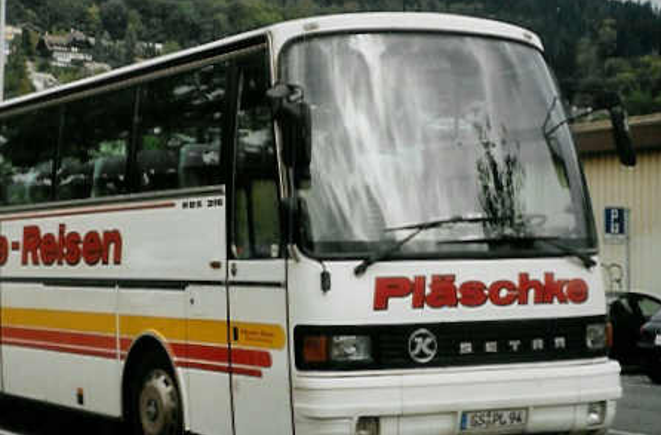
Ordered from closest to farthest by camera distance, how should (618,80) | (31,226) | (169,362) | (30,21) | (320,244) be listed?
(320,244)
(169,362)
(31,226)
(618,80)
(30,21)

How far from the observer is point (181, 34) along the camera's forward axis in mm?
18524

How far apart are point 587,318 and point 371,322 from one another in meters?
1.72

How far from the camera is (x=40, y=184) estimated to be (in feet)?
41.6

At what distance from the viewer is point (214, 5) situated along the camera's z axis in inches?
728

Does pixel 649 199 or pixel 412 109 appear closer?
pixel 412 109

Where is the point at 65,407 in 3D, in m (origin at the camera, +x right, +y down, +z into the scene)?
(-2.33, 1.67, 12.12)

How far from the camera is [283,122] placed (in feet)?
28.6

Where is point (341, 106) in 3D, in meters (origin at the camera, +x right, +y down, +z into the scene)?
(0.07, -0.72, 9.01)

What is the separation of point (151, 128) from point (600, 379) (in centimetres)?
386

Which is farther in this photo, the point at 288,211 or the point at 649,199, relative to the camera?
the point at 649,199

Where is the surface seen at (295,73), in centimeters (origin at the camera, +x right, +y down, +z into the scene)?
(-23, -94, 909)

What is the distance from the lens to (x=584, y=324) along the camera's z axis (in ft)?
31.2

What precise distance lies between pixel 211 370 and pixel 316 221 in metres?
1.70

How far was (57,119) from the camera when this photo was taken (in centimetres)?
1251

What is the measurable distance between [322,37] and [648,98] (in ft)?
47.9

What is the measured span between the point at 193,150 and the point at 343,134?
1.66m

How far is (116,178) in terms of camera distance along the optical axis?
11.3 meters

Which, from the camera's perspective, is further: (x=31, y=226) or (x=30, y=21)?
(x=30, y=21)

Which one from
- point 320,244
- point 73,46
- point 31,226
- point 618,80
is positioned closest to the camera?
point 320,244

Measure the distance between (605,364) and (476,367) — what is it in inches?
44.2

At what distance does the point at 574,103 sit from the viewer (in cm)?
986

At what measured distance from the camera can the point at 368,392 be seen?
28.1 ft
